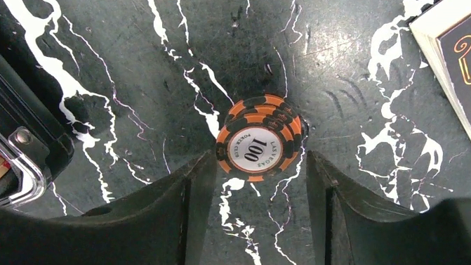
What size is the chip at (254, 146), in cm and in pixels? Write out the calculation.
True span ~ 3.7 cm
Endpoints: (219, 163), (290, 130)
Apparent span = sqrt((290 - 219)**2 + (163 - 130)**2) = 78 px
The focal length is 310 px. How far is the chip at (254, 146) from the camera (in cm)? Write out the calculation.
Depth = focal length * true span / apparent span = 310 * 3.7 / 78 = 14.7 cm
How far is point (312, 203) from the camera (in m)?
0.121
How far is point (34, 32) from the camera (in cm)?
12.8
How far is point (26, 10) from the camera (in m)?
0.123
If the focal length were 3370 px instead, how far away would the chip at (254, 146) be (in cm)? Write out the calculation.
Depth = focal length * true span / apparent span = 3370 * 3.7 / 78 = 159.9 cm
